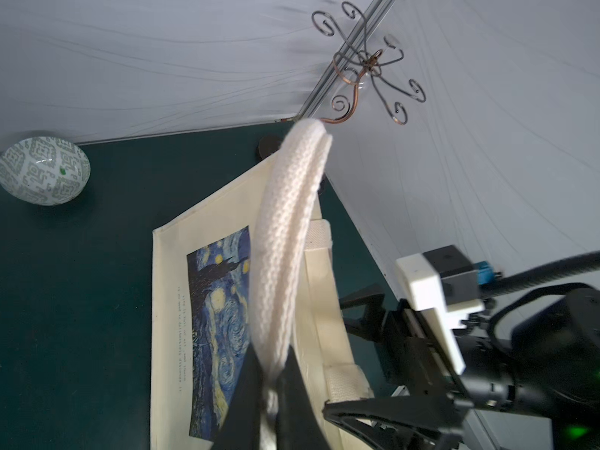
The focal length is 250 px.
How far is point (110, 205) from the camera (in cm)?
48.0
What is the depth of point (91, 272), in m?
0.43
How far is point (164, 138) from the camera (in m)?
0.59
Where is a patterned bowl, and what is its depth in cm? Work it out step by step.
Pixel: (42, 167)
Edge pixels: (32, 203), (54, 137)
Apparent size = √((54 - 32)² + (203 - 137)²) = 70 px
Actual size ≈ 11.4 cm
Depth = focal length · actual size / apparent size = 250 · 11.4 / 70 = 40.7 cm
